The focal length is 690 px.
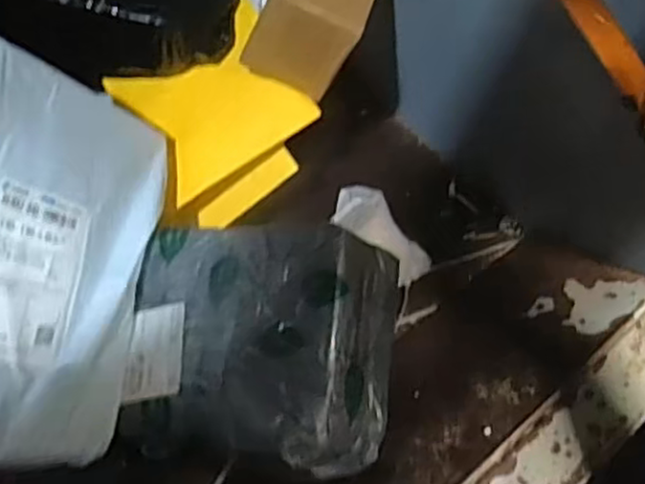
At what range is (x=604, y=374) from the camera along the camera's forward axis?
569 millimetres

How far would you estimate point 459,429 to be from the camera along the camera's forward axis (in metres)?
0.585

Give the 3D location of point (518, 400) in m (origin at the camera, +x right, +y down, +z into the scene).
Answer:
(0.170, 0.137, 0.578)

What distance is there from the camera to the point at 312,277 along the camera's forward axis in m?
0.565

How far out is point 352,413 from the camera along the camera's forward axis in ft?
1.815

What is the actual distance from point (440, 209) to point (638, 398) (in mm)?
324

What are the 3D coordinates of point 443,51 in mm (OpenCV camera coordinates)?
(129, -200, 704)

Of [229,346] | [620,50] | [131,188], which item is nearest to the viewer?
[620,50]

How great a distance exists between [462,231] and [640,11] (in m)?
0.870

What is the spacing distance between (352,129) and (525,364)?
1.255 feet

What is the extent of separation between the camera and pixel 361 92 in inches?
34.60

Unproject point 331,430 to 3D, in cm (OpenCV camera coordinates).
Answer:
(1.2, 14.2, 53.8)

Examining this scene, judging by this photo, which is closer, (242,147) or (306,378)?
(306,378)

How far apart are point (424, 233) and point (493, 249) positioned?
0.081 metres

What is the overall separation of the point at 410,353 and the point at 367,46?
400 mm

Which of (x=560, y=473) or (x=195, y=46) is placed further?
(x=195, y=46)

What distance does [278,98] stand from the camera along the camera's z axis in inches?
26.63

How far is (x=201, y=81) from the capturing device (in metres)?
0.710

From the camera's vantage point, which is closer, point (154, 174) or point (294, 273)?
point (294, 273)

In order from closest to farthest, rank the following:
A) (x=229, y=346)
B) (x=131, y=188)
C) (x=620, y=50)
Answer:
1. (x=620, y=50)
2. (x=229, y=346)
3. (x=131, y=188)

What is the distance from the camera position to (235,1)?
717 mm

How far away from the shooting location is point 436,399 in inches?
24.58

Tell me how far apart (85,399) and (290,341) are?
0.552ft
